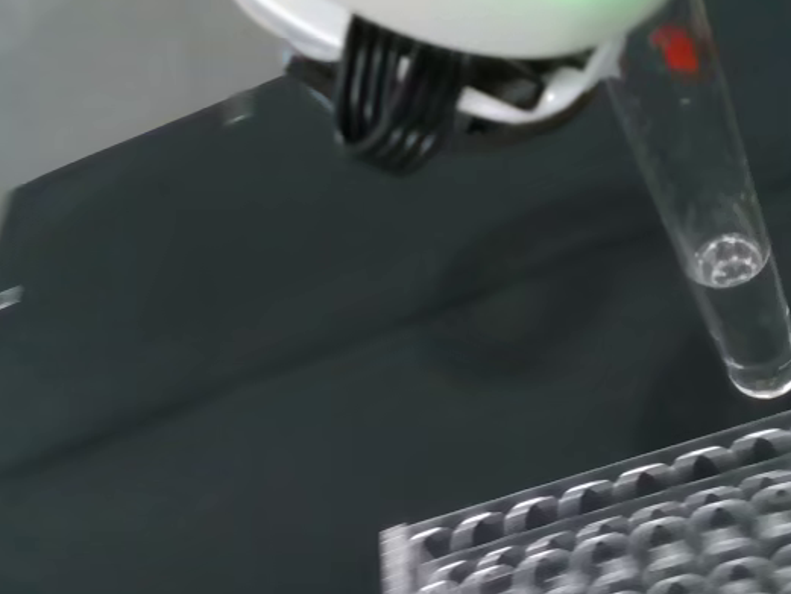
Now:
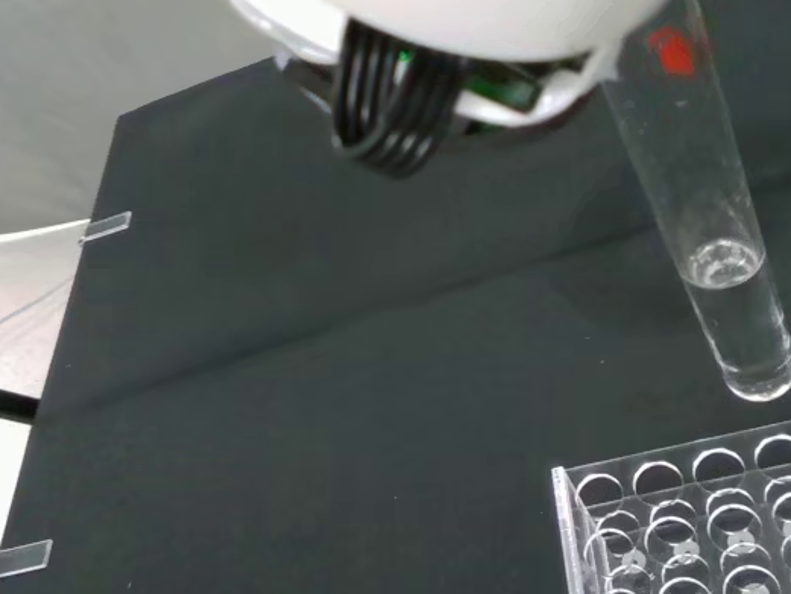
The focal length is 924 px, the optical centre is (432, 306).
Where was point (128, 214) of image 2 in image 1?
[19, 289]
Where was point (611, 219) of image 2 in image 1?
[467, 284]
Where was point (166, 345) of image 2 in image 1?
[48, 419]
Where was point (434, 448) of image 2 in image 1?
[298, 512]
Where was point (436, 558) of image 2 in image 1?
out of view
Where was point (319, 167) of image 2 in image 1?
[202, 239]
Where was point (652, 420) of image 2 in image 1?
[495, 475]
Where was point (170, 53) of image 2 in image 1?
[69, 127]
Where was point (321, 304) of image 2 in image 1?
[198, 374]
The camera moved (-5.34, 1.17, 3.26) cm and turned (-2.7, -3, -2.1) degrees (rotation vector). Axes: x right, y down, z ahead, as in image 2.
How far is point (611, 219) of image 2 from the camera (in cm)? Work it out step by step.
In image 1: (467, 284)
Lens distortion: small
Corrected for the turn = (467, 284) rotated by (2.7, 3, 2.1) degrees = (517, 242)
Disparity in x = 517 - 611 = -94 px
Pixels from centre = 517 - 432 = 85 px
Depth = (focal length * move right - pixels from centre * move ahead) / disparity = (924 * (-5.34) - 85 * 3.26) / (-94) = (-4934.16 - 277.1) / (-94) = -5211.26 / (-94) = 55.4 cm
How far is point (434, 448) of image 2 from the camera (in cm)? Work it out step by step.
In image 1: (298, 512)
Lens distortion: small
Corrected for the turn = (298, 512) rotated by (2.7, 3, 2.1) degrees = (342, 462)
Disparity in x = 342 - 434 = -92 px
Pixels from centre = 342 - 432 = -90 px
Depth = (focal length * move right - pixels from centre * move ahead) / disparity = (924 * (-5.34) - (-90) * 3.26) / (-92) = (-4934.16 - (-293.4)) / (-92) = -4640.76 / (-92) = 50.4 cm
